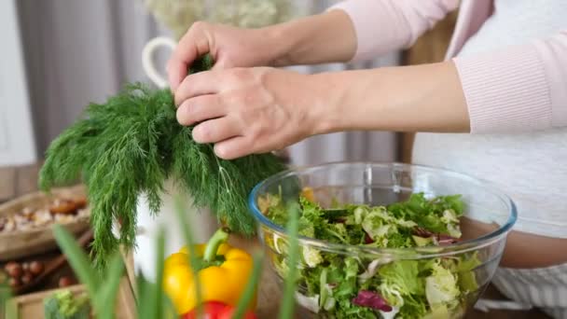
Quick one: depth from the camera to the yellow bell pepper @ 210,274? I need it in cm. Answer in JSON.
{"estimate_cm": 87}
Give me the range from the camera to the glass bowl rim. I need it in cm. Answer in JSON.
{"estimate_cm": 73}
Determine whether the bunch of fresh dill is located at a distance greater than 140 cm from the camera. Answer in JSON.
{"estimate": false}
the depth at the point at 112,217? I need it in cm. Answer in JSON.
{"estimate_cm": 83}
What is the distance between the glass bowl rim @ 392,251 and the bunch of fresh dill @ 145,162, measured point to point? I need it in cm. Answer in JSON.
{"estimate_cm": 29}
